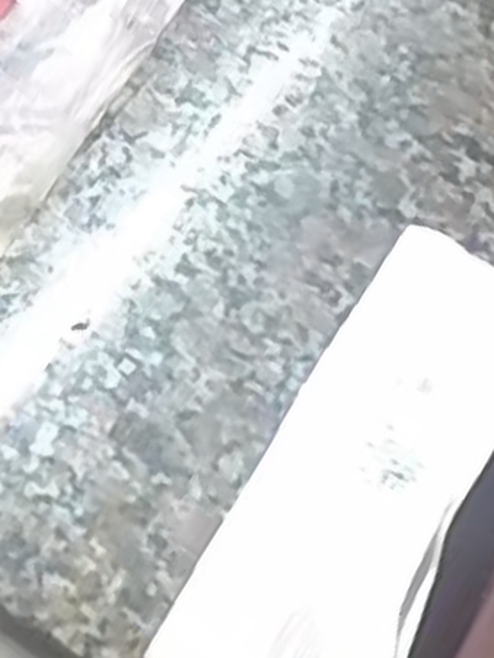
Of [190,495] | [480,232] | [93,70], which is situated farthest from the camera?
[93,70]

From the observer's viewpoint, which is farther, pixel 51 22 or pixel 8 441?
pixel 51 22

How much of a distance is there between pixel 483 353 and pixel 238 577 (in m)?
0.08

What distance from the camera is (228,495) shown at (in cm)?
25.2

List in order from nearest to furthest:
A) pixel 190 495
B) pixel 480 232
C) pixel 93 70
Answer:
pixel 190 495, pixel 480 232, pixel 93 70

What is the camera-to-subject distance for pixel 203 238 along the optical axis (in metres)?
0.28

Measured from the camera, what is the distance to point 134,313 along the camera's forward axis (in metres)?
0.27

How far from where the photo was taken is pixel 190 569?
0.24m

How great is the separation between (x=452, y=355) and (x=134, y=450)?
83mm

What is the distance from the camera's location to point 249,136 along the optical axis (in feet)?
0.97

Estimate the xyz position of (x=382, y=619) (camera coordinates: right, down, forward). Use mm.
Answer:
(29, 64, 239)

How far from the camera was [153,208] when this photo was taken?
0.28 metres

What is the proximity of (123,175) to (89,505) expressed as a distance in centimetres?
9.6

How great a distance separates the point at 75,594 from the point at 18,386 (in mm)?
54

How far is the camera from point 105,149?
29.2cm

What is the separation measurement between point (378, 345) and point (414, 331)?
0.01 meters

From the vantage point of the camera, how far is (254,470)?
0.25 metres

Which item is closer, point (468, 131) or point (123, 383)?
point (123, 383)

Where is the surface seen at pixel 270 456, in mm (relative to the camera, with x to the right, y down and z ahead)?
(5, 31, 255)

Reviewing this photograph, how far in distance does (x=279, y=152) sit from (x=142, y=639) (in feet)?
0.45

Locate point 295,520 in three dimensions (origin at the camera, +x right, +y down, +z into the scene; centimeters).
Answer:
(1.1, 4.5, 24.8)

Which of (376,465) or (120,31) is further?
(120,31)

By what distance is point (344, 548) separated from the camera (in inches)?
9.69
